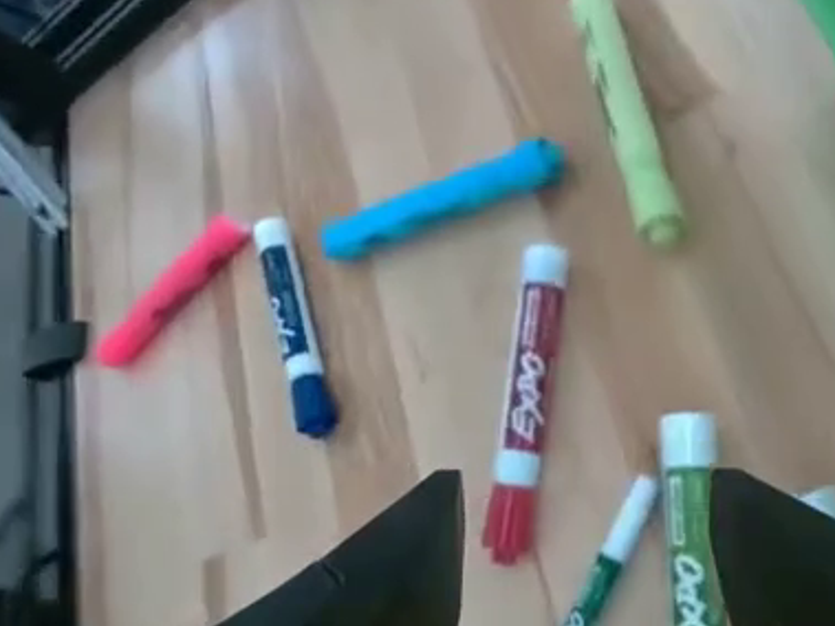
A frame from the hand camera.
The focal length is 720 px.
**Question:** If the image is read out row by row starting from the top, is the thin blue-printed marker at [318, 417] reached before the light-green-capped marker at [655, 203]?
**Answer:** No

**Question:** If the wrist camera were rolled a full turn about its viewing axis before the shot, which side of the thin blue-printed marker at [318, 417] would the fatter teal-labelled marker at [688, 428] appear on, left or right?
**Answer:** Right

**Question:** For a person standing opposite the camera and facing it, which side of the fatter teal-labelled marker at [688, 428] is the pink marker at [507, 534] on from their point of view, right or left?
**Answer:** Right

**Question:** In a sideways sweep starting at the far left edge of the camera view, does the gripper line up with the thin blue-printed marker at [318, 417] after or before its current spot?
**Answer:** Before

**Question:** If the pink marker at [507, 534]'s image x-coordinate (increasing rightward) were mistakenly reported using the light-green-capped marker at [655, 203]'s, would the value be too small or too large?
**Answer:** Too large

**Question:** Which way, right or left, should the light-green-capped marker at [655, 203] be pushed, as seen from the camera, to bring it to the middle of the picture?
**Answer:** Left

